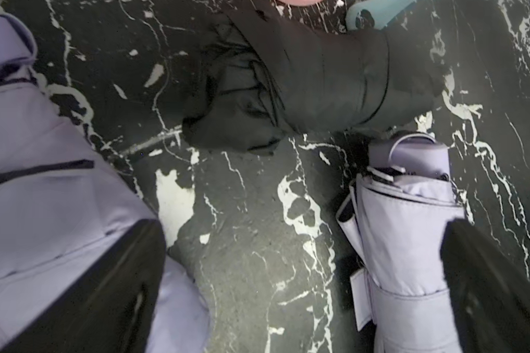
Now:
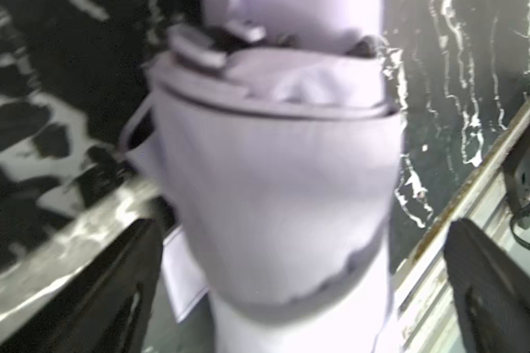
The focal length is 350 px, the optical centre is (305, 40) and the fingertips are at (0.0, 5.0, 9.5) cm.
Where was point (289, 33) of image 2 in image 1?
[412, 170]
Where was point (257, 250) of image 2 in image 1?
[408, 261]
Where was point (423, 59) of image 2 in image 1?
[482, 199]
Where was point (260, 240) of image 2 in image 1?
[409, 256]
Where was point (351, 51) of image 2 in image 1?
[438, 177]
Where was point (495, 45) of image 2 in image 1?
out of view
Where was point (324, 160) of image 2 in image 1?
[432, 221]
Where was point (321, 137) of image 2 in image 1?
[430, 211]
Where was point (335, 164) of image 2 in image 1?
[436, 223]
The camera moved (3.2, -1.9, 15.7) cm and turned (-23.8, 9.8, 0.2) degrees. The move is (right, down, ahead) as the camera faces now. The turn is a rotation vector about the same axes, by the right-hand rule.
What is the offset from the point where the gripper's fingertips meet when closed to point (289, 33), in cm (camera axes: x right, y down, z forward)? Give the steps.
In image 1: (412, 170)
Lens distortion: small, but non-square pixels can throw off triangulation
Estimated depth ≈ 8.5 cm
Right of the camera = (x − centre x) × depth ÷ focal length = (289 − 305) × 8.5 ÷ 350 = -0.4 cm
Down from the camera = (y − centre y) × depth ÷ focal length = (33 − 40) × 8.5 ÷ 350 = -0.2 cm
Offset = (right, down, depth) − fingertips = (-0.4, -0.2, 8.5) − (0.0, 5.0, 9.5) = (-0.4, -5.2, -1.0) cm
Is that point where the fingertips would close? no
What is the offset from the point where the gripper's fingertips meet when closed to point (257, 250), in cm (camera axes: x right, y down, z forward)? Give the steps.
In image 1: (408, 261)
Lens distortion: small, but non-square pixels can throw off triangulation
Estimated depth ≈ 8.0 cm
Right of the camera ≈ -1.1 cm
Down from the camera ≈ 4.5 cm
Offset = (right, down, depth) − fingertips = (-1.1, 4.5, 8.0) − (0.0, 5.0, 9.5) = (-1.1, -0.5, -1.5) cm
Is that point where the fingertips would close? maybe
